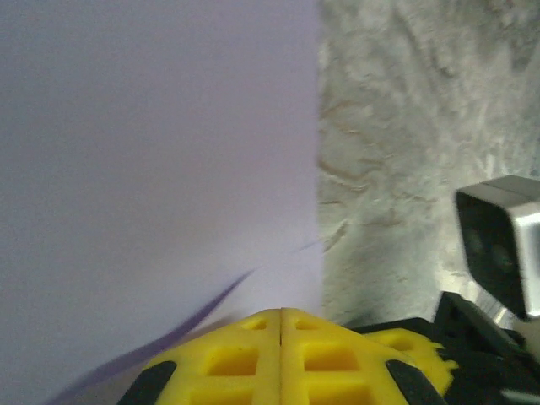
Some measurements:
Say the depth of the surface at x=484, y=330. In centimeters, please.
13.7 cm
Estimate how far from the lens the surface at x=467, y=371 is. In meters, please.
0.115 m
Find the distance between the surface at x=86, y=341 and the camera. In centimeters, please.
7.6 cm
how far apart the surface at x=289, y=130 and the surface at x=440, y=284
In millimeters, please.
225 mm
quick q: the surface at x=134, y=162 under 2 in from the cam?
no
